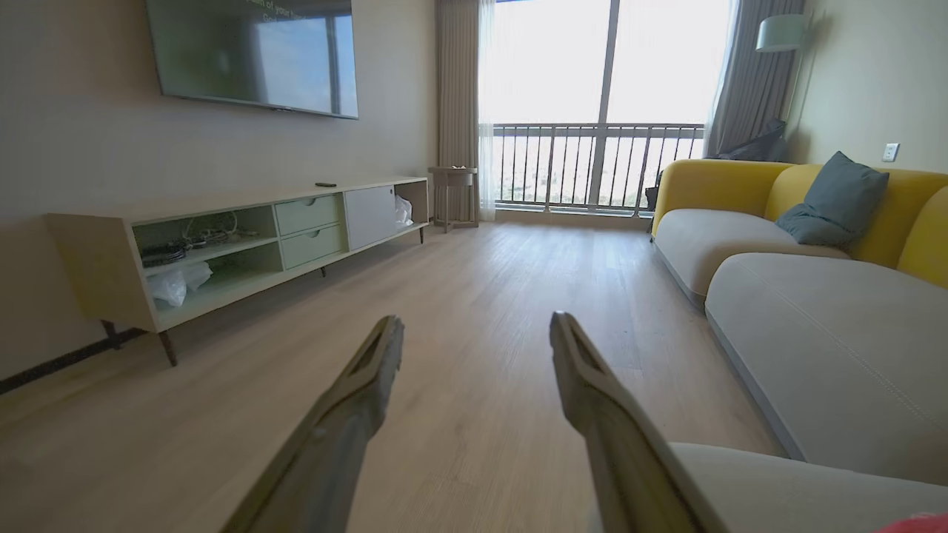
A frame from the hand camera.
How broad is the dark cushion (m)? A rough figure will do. 0.3
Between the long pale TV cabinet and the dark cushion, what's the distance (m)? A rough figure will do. 2.3
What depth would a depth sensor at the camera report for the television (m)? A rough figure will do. 1.6
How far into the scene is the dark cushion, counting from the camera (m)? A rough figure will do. 1.4
